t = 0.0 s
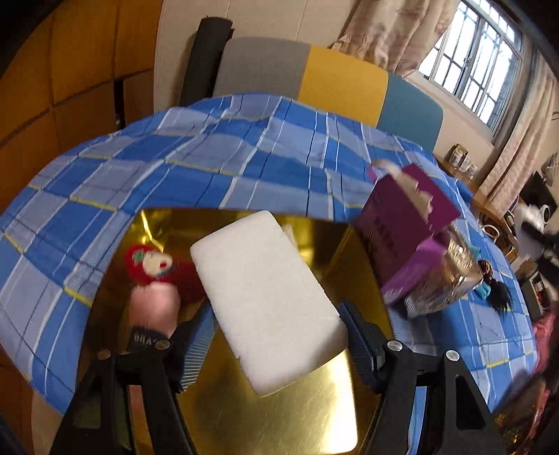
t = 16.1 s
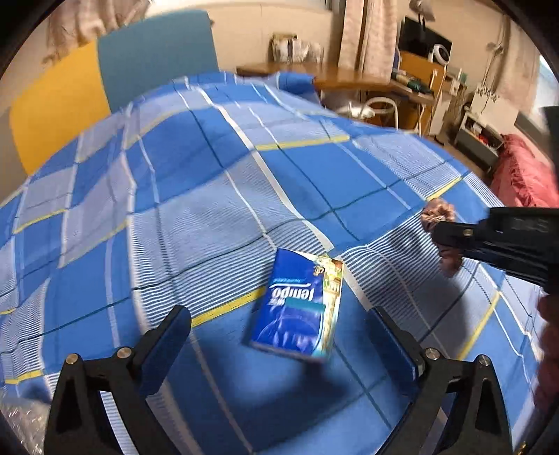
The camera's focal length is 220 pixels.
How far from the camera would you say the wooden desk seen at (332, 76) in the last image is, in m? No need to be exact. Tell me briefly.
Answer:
Somewhere near 0.60 m.
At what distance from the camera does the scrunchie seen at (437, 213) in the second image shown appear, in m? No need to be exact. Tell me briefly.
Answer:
Roughly 0.16 m from the viewpoint.
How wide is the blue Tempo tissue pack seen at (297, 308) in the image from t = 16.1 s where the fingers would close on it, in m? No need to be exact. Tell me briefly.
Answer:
Looks like 0.05 m.
